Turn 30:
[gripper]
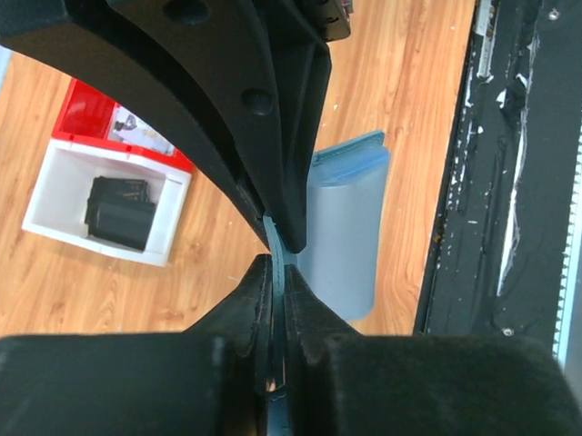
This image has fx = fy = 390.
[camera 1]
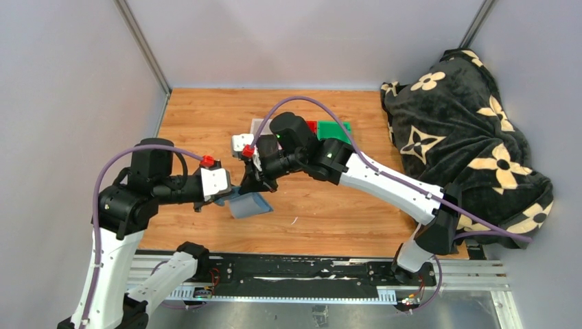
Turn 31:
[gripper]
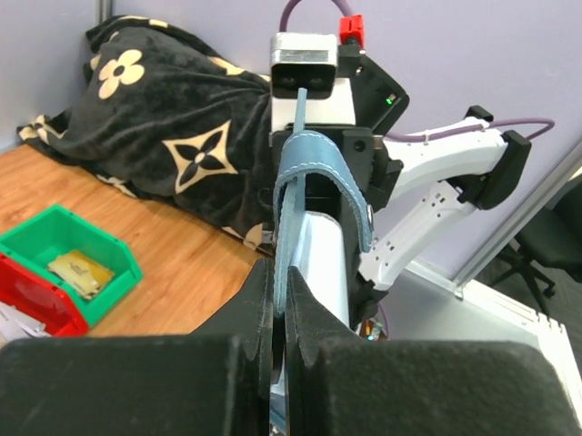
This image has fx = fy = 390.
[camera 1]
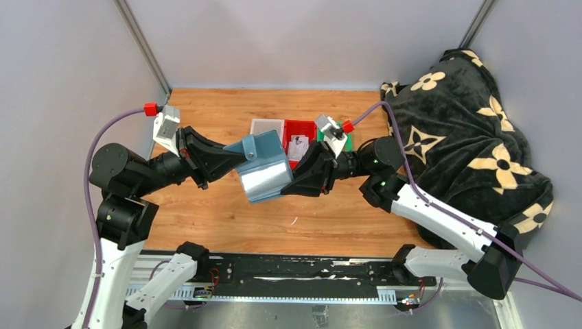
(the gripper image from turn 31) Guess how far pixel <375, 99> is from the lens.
About 13.0 in.
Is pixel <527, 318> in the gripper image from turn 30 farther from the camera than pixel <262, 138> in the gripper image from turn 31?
No.
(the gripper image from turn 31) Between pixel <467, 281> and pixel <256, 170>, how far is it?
About 23.0 in.
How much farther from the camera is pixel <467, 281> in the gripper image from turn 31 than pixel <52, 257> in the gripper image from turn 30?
15.5 in.
